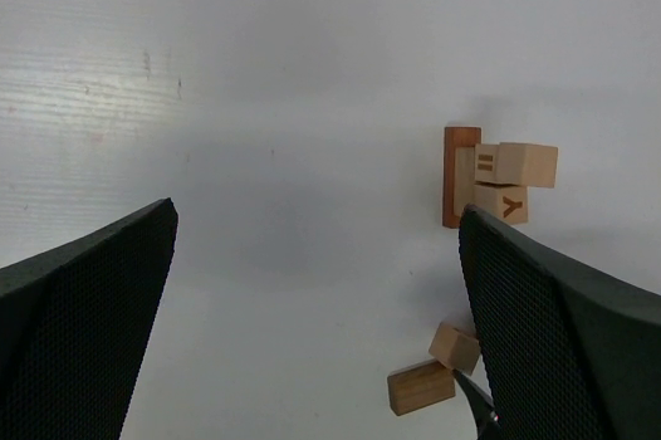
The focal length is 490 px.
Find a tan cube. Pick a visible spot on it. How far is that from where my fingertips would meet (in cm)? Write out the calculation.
Where the fingertips would meet: at (314, 208), depth: about 14.9 cm
Tan cube: at (504, 203), depth: about 37.5 cm
Ahead = object depth - fingertip depth = 37.5 - 14.9 = 22.6 cm
Right of the fingertips: about 13.6 cm
Down from the fingertips: about 2.3 cm
Distance = sqrt(ahead^2 + right^2 + down^2) = sqrt(22.6^2 + 13.6^2 + 2.3^2) = 26.5 cm
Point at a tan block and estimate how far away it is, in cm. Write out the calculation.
Pixel: (454, 347)
Edges: (446, 367), (464, 332)
Span in pixels = sqrt((464 - 446)^2 + (367 - 332)^2) = 39 px
Physical span: about 3.3 cm
Depth = focal length * physical span / span in pixels = 490 * 3.3 / 39 = 41.5 cm
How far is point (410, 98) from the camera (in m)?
0.427
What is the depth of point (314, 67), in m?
0.397
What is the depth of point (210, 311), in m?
0.377
